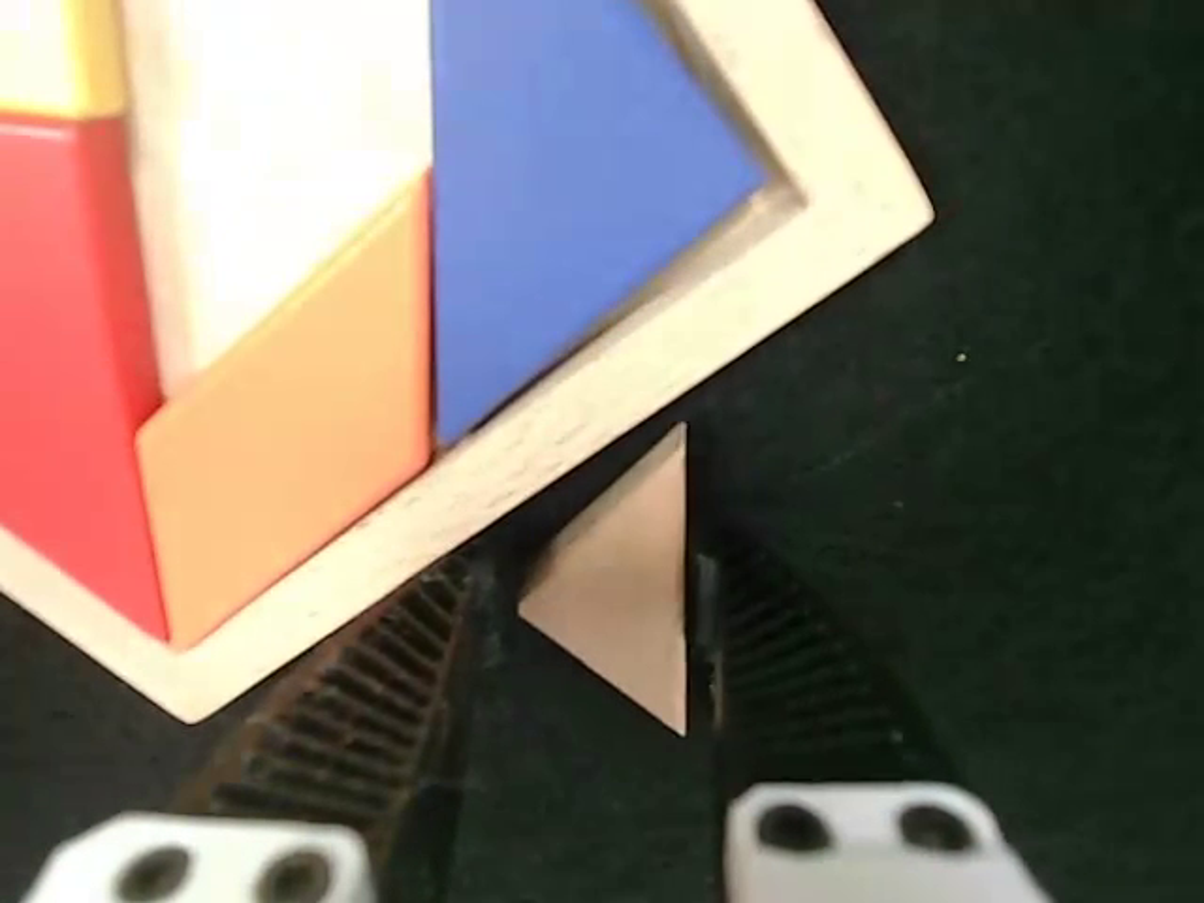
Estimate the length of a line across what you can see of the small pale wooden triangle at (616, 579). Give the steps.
Real size ≈ 2.0 cm
Edge pixels: (533, 579), (683, 579)
Apparent size = 683 - 533 = 150 px
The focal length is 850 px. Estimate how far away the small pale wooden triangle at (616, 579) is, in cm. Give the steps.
Distance = focal length * real size / apparent size = 850 * 2.0 / 150 = 11.3 cm
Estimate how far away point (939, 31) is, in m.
0.09
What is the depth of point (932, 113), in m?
0.09
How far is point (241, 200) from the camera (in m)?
0.10
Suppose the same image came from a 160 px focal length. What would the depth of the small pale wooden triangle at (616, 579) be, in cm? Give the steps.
Distance = focal length * real size / apparent size = 160 * 2.0 / 150 = 2.1 cm
